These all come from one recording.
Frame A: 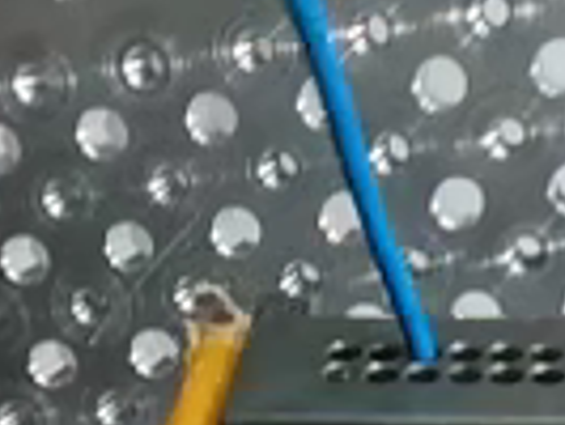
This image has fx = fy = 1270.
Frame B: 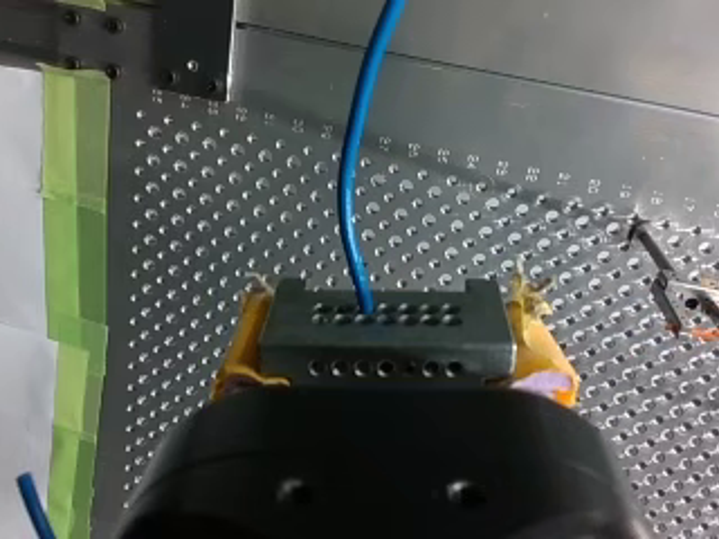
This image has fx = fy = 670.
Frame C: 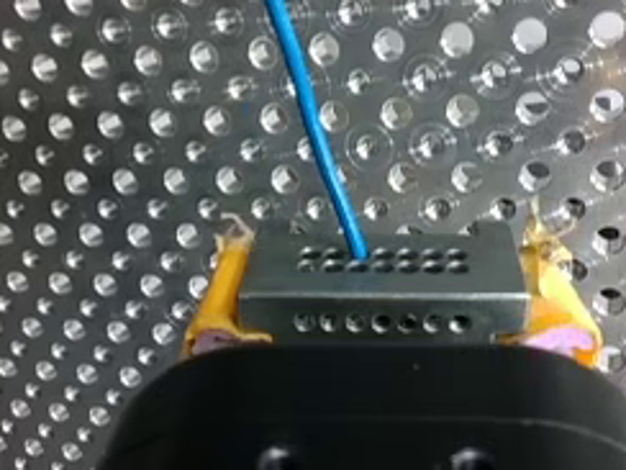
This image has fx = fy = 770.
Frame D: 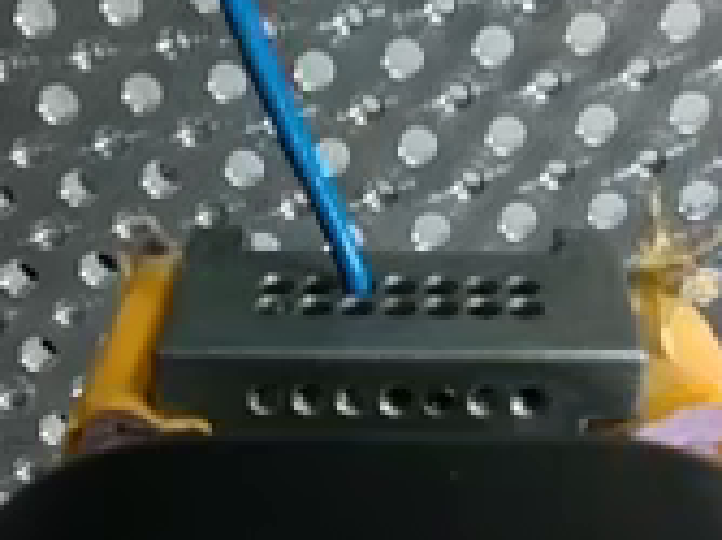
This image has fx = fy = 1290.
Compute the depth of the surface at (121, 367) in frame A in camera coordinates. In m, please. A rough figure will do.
0.24 m
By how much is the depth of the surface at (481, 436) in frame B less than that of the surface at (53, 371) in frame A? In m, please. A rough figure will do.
0.16 m
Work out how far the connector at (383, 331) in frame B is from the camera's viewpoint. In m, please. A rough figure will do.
0.11 m
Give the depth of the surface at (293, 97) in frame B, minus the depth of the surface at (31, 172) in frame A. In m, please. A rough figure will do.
0.21 m
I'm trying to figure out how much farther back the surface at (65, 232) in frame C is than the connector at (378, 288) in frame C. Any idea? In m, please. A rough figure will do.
0.17 m
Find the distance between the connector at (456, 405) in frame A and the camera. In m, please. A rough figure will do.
0.11 m
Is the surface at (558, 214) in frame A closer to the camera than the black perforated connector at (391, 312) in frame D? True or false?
false
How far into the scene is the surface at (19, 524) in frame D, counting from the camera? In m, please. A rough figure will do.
0.08 m
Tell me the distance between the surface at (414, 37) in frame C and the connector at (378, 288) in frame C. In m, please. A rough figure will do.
0.12 m
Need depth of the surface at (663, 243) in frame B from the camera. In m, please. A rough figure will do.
0.44 m
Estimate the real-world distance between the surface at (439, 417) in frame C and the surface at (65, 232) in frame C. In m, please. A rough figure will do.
0.23 m
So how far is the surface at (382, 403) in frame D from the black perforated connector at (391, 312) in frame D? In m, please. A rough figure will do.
0.01 m
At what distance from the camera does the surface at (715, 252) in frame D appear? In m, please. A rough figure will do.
0.29 m
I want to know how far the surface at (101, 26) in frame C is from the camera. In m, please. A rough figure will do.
0.25 m
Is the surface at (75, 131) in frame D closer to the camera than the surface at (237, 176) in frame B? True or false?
true
